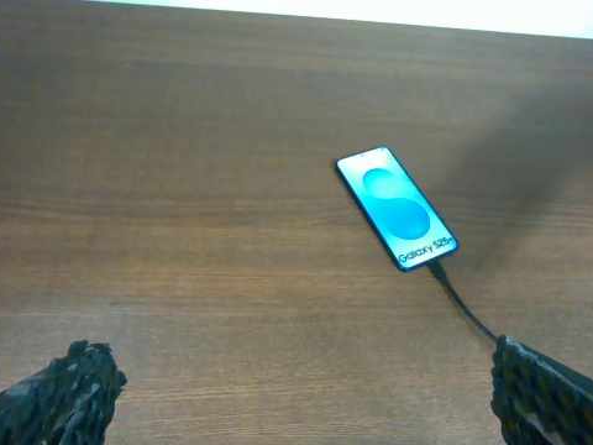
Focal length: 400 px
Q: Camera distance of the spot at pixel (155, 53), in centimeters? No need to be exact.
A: 57 cm.
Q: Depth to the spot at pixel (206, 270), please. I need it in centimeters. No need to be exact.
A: 39 cm.
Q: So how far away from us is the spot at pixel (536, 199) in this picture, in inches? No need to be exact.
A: 19 in.
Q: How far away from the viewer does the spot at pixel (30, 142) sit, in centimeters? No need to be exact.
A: 46 cm.
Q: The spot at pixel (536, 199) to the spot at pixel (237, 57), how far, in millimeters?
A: 446 mm.
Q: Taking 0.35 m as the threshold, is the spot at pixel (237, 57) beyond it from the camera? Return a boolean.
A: True
